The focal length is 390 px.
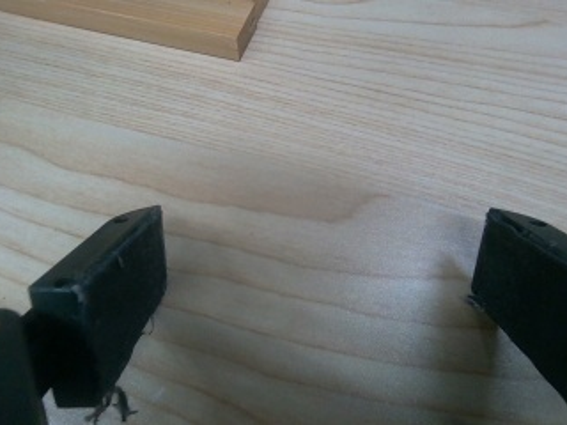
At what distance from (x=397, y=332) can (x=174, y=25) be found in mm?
124

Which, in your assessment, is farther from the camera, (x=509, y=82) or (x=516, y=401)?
(x=509, y=82)

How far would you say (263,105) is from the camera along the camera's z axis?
0.13 metres

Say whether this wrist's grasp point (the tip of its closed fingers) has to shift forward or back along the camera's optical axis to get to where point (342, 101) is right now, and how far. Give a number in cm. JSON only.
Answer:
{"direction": "forward", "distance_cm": 1.9}

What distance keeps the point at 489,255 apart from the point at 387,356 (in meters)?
0.03

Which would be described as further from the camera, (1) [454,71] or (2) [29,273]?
(1) [454,71]

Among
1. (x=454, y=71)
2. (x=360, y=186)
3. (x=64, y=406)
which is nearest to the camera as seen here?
(x=64, y=406)

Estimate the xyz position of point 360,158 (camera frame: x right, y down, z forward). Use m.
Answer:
(0.024, -0.017, 0.121)

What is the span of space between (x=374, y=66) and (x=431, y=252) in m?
0.07

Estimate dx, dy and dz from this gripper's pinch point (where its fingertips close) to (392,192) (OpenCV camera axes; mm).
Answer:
(25, -12, 3)

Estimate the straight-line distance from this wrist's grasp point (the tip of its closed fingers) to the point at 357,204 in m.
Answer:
0.02

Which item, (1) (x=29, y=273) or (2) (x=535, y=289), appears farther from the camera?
(1) (x=29, y=273)

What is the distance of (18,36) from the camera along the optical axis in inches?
5.78

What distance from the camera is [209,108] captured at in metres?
0.13

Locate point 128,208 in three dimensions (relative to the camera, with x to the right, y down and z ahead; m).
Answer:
(-0.046, -0.001, 0.113)

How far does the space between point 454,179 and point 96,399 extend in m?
0.11

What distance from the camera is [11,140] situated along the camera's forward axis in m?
0.12

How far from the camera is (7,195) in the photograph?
115 mm

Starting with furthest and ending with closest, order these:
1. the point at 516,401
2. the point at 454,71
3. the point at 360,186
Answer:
the point at 454,71 > the point at 360,186 > the point at 516,401

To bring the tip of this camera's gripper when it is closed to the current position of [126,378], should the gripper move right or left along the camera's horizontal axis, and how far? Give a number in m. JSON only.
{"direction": "left", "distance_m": 0.046}

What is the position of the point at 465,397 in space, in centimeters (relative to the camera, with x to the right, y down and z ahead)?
(4.3, 4.4, 9.1)

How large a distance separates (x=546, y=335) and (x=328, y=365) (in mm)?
46

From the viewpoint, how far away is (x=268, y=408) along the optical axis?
8.9 cm

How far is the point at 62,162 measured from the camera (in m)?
0.12

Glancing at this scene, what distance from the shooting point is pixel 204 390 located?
0.09 metres

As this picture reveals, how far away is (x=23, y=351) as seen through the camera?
2.04 inches
